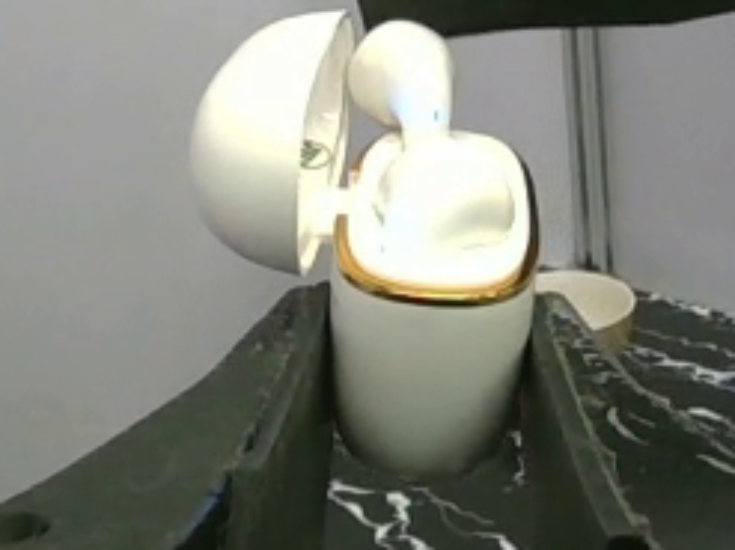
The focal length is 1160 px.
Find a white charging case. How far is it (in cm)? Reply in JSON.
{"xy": [429, 322], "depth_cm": 11.8}
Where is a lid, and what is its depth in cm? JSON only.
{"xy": [272, 114], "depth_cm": 12.0}
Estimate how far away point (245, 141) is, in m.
0.119
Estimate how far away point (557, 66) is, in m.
1.076
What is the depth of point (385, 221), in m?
0.122
